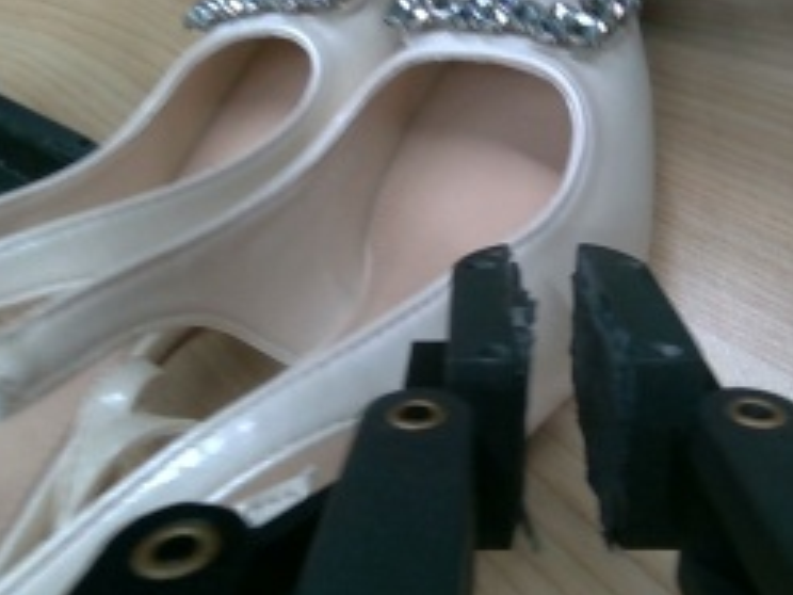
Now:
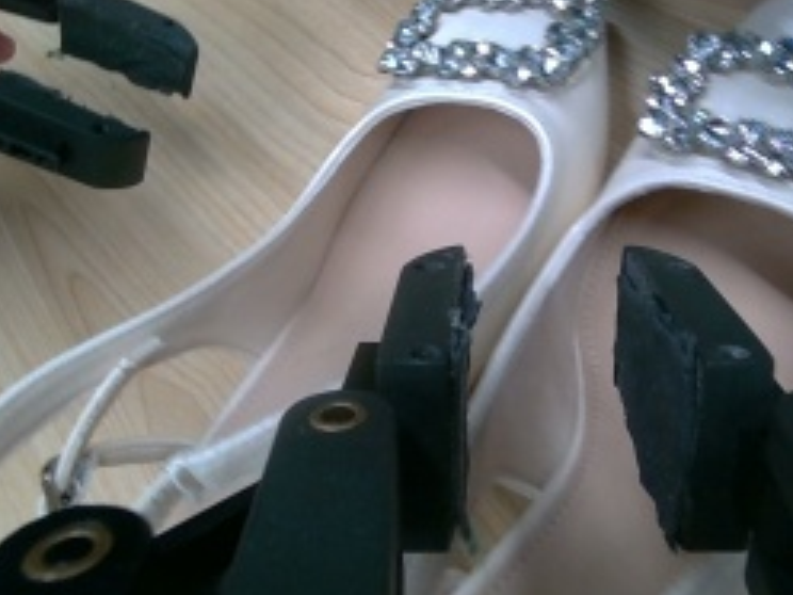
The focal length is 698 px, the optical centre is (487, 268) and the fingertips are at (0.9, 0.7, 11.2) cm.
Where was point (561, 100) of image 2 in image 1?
[334, 23]
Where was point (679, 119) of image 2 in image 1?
[420, 5]
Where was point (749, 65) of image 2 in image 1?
out of view
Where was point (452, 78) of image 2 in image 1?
[240, 18]
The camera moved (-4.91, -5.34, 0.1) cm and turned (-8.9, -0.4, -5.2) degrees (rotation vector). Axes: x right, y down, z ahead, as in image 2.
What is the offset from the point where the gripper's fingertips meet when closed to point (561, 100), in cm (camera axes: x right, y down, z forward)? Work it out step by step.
Same point in image 1: (334, 23)
Lens distortion: small
Without the rotation = (334, 23) rotated by (8.9, 0.4, 5.2) degrees = (358, -120)
Shift in y = -120 - 100 = -220 px
Pixels from centre = -120 - 268 = -388 px
Depth = (focal length * move down - pixels from centre * move ahead) / shift = (698 * (-5.34) - (-388) * 0.1) / (-220) = (-3727.32 - (-38.8)) / (-220) = -3688.52 / (-220) = 16.8 cm
Right of the camera = (x - centre x) * depth / focal length = (561 - 487) * 16.8 / 698 = 1.8 cm
Down from the camera = (y - centre y) * depth / focal length = (100 - 268) * 16.8 / 698 = -4.0 cm
From the fingertips = (right, down, depth) - fingertips = (1.8, -4.0, 16.8) - (0.9, 0.7, 11.2) = (0.9, -4.7, 5.6) cm
Would closing now pinch that exact spot? no
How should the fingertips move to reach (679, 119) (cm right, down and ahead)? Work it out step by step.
Same point in image 1: (420, 5)
Lens distortion: small
Without the rotation = (420, 5) rotated by (8.9, 0.4, 5.2) degrees = (451, -133)
Shift in y = -133 - 119 = -252 px
Pixels from centre = -133 - 268 = -401 px
Depth = (focal length * move down - pixels from centre * move ahead) / shift = (698 * (-5.34) - (-401) * 0.1) / (-252) = (-3727.32 - (-40.1)) / (-252) = -3687.22 / (-252) = 14.6 cm
Right of the camera = (x - centre x) * depth / focal length = (679 - 487) * 14.6 / 698 = 4.0 cm
Down from the camera = (y - centre y) * depth / focal length = (119 - 268) * 14.6 / 698 = -3.1 cm
From the fingertips = (right, down, depth) - fingertips = (4.0, -3.1, 14.6) - (0.9, 0.7, 11.2) = (3.1, -3.8, 3.4) cm
Would closing now pinch that exact spot? no
